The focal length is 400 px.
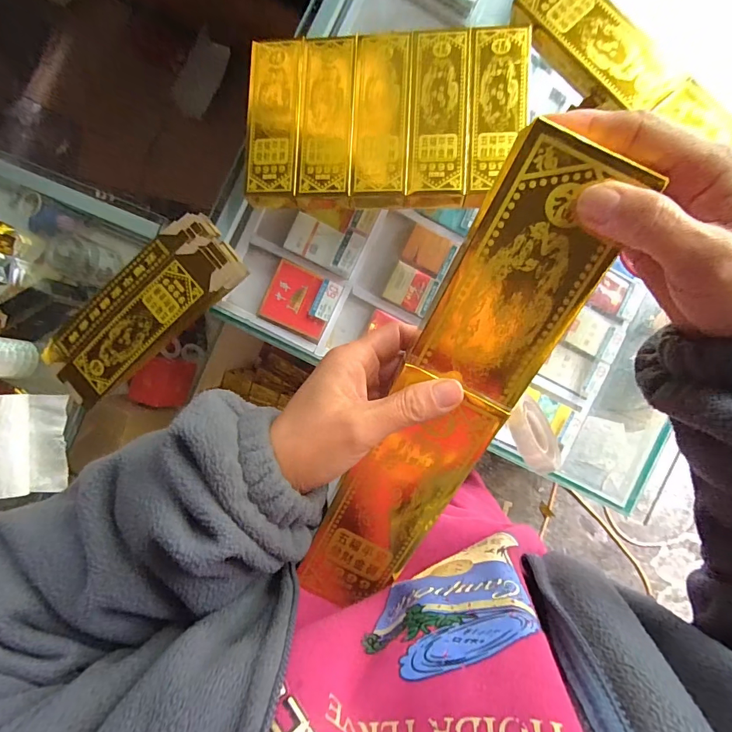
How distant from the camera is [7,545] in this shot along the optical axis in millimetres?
222

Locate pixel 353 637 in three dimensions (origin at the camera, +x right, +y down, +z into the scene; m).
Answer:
(-0.007, 0.149, 0.219)

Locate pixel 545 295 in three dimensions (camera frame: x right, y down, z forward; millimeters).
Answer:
(89, -35, 198)

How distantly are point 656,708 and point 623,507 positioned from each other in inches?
11.68

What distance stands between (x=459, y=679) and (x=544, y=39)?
1.900 ft

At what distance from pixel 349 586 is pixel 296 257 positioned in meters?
0.39

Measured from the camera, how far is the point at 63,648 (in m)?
0.21

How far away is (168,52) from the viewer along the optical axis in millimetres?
1305

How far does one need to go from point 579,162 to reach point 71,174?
1674 mm

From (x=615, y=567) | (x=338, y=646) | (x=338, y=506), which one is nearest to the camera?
(x=338, y=646)

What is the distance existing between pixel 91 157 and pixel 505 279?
165.0 centimetres

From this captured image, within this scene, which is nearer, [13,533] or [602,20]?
[13,533]

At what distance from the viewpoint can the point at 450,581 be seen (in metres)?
0.25

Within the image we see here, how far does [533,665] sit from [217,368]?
728 mm

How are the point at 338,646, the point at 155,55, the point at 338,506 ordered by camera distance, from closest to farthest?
the point at 338,646, the point at 338,506, the point at 155,55

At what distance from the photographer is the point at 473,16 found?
0.53m

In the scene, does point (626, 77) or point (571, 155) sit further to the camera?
point (626, 77)

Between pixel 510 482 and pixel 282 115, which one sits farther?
pixel 510 482

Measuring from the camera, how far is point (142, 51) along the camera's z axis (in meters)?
1.31

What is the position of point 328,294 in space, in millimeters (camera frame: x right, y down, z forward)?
(-50, -94, 527)

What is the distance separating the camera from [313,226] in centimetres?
51.8

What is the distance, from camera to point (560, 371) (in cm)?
60.6

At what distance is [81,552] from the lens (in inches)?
8.20
